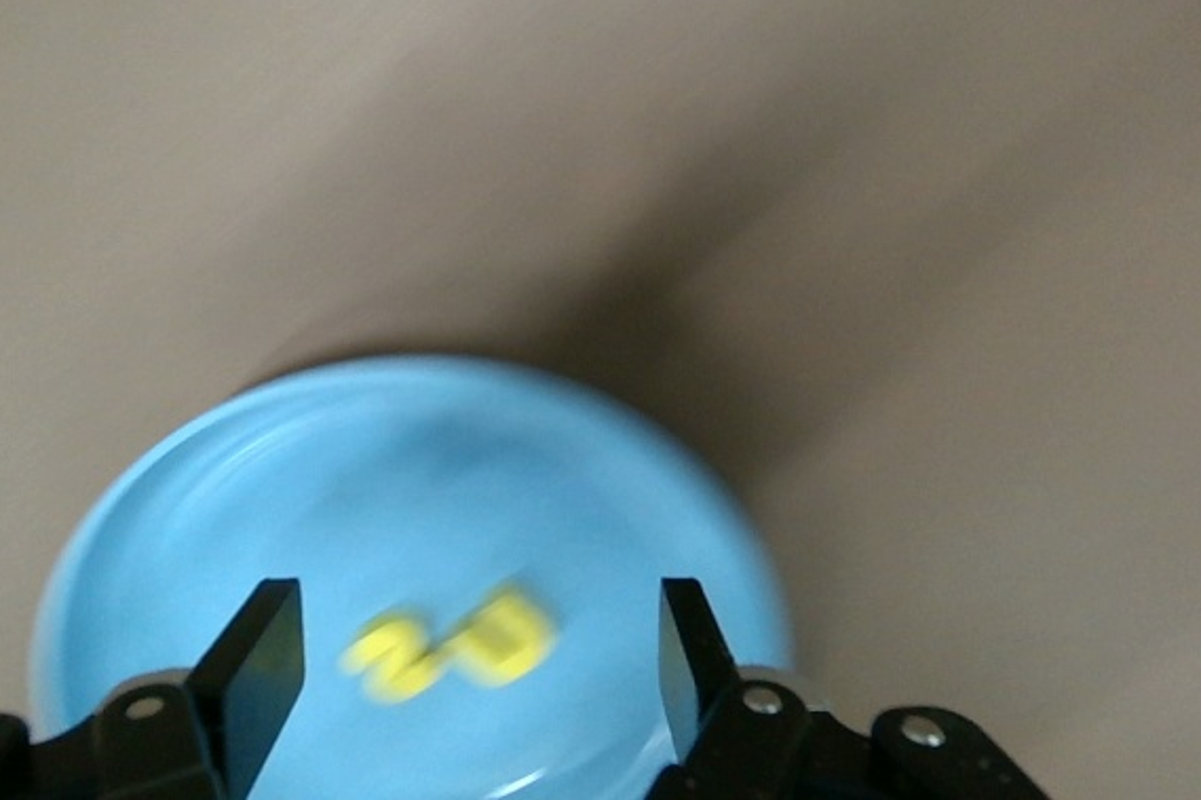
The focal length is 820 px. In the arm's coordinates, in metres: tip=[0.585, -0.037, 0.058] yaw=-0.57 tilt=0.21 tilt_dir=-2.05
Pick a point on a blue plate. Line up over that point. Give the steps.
Blue plate: pixel (480, 520)
Where the gripper would land: (488, 474)
Gap right in the image ≈ -0.003 m
Gap up in the image ≈ -0.014 m
Image right, in the arm's axes = (cos(yaw), sin(yaw)) = (cos(-0.57), sin(-0.57)) = (0.842, -0.540)
Image up, in the arm's axes = (-sin(yaw), cos(yaw)) = (0.540, 0.842)
Move = gap right × image right + gap up × image up = -0.003 × (0.842, -0.540) + (-0.014) × (0.540, 0.842) = (-0.010, -0.010) m
New position = tip + move = (0.585, -0.037) + (-0.010, -0.010) = (0.575, -0.047) m
Distance to move = √((-0.010)² + (-0.010)²) = 0.014 m
Lined up before the move (within 0.02 m)? 0.014 < 0.02, so yes
